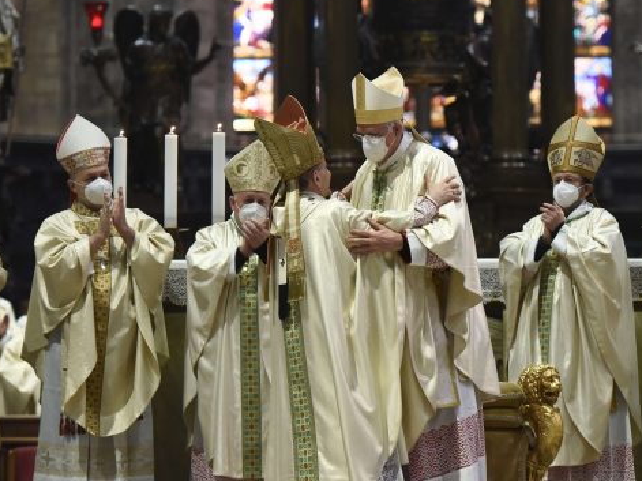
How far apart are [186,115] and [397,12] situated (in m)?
11.7

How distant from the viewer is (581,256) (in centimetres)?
1797

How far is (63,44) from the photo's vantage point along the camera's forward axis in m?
36.6

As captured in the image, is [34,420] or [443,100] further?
[443,100]

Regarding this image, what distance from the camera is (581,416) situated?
1796cm

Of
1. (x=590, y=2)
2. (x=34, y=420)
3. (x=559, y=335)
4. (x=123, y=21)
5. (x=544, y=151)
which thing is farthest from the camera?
(x=590, y=2)

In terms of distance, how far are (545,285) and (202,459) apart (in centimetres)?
224

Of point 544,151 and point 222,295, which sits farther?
point 544,151

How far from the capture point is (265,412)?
15.7 m

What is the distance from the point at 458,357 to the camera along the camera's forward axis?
52.0 feet

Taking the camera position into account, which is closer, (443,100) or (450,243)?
(450,243)

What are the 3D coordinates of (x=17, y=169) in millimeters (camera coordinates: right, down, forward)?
(-2334, -544, 32304)

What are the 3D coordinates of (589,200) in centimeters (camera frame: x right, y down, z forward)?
(119, -18, 1865)

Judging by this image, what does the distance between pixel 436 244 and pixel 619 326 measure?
114 inches

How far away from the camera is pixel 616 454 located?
18067mm

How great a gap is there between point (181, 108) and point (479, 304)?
56.1ft

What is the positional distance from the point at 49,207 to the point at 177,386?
1589 centimetres

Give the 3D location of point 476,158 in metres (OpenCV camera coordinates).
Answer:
(1.00, -0.53, 27.16)

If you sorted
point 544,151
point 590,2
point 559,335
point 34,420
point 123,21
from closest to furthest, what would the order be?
point 559,335, point 34,420, point 544,151, point 123,21, point 590,2

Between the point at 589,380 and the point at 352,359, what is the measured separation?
3.12 metres

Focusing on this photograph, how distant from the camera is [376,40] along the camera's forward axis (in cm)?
2362

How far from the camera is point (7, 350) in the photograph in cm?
2446

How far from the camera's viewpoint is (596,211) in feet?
59.9
